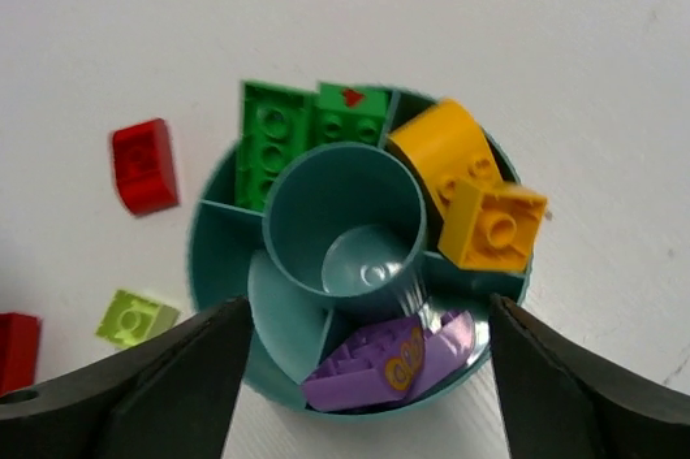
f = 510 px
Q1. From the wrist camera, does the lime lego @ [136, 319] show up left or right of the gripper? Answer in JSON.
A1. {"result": "left"}

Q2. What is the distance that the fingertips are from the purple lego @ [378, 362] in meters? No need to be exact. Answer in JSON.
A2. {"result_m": 0.04}

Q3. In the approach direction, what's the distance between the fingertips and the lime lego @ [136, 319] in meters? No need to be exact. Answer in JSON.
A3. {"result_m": 0.07}

